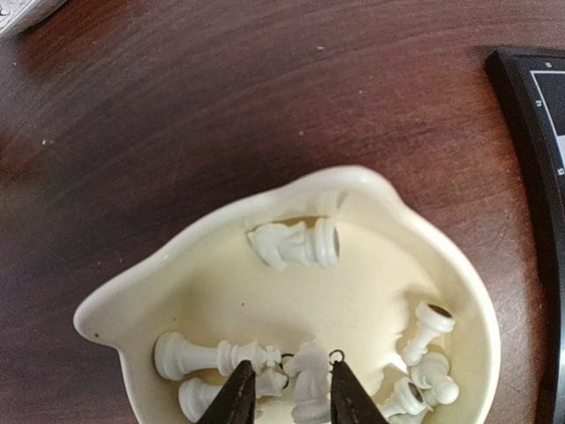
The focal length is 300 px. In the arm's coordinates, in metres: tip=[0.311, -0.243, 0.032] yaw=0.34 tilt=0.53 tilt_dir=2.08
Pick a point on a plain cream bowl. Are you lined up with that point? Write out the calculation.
Plain cream bowl: at (205, 287)
Spot straight below the gripper: (295, 368)
Gap right in the image ≈ -0.036 m
Gap up in the image ≈ 0.028 m
Image right, in the arm's axes = (cos(yaw), sin(yaw)) = (cos(0.34), sin(0.34)) = (0.943, 0.333)
Image up, in the arm's axes = (-sin(yaw), cos(yaw)) = (-0.333, 0.943)
Move = gap right × image right + gap up × image up = -0.036 × (0.943, 0.333) + 0.028 × (-0.333, 0.943) = (-0.043, 0.014) m
Target = tip + move = (0.311, -0.243) + (-0.043, 0.014) = (0.268, -0.229) m
Length of the move = √((-0.043)² + 0.014²) = 0.045 m
Lined up (within 0.02 m)? 0.045 ≥ 0.02, so no
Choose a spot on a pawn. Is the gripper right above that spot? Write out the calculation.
Pawn: at (436, 321)
Spot straight below the gripper: (295, 368)
Gap right in the image ≈ 0.049 m
Gap up in the image ≈ 0.018 m
Image right, in the arm's axes = (cos(yaw), sin(yaw)) = (cos(0.34), sin(0.34)) = (0.943, 0.333)
Image up, in the arm's axes = (-sin(yaw), cos(yaw)) = (-0.333, 0.943)
Move = gap right × image right + gap up × image up = 0.049 × (0.943, 0.333) + 0.018 × (-0.333, 0.943) = (0.040, 0.033) m
Target = tip + move = (0.311, -0.243) + (0.040, 0.033) = (0.351, -0.210) m
Length of the move = √(0.040² + 0.033²) = 0.052 m
Lined up (within 0.02 m)? 0.052 ≥ 0.02, so no
